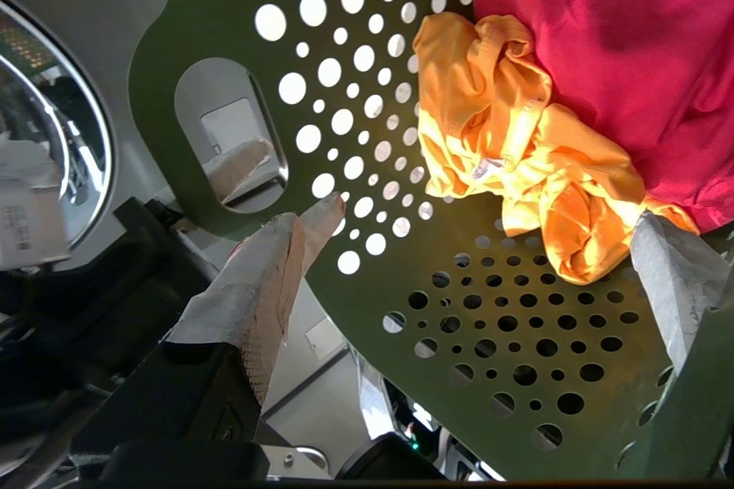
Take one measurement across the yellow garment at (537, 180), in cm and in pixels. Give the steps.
Real size ≈ 24.4 cm
Endpoints: (415, 38), (613, 268)
Size in pixels = √((613 - 415)² + (268 - 38)²) = 303 px
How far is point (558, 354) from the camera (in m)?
0.341
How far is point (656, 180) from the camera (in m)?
0.267
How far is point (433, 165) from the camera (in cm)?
35.9
